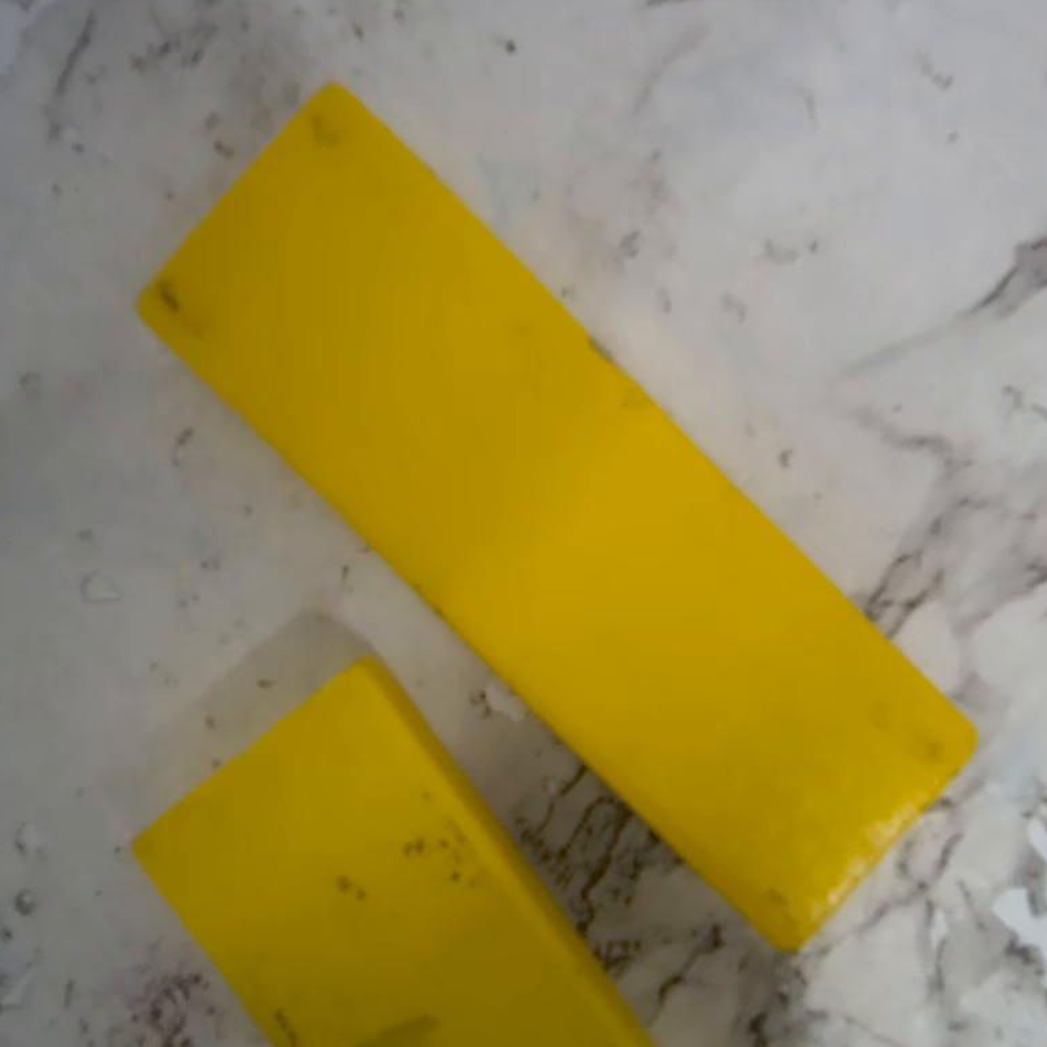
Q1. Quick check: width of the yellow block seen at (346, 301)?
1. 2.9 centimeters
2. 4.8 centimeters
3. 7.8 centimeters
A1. 1

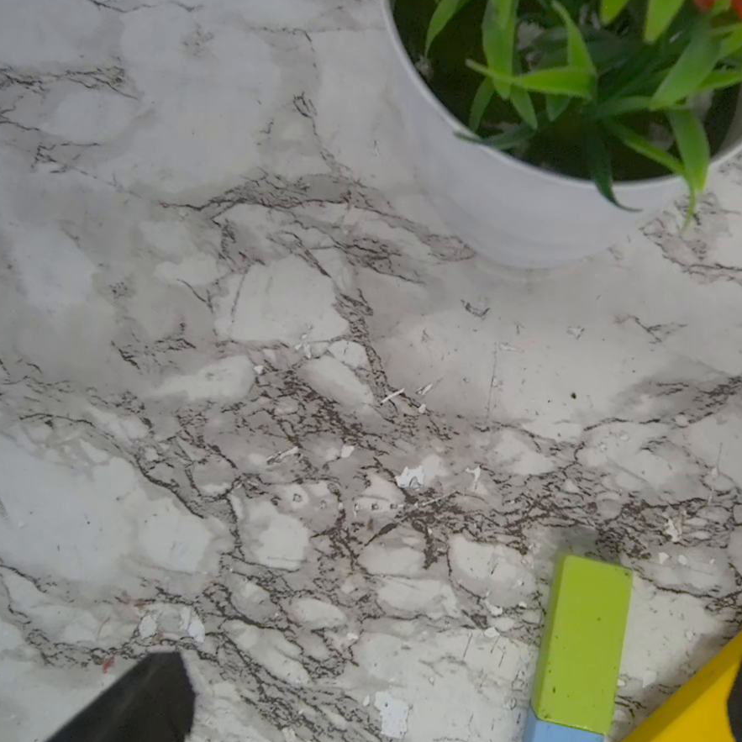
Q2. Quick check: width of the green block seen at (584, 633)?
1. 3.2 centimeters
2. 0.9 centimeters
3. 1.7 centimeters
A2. 1

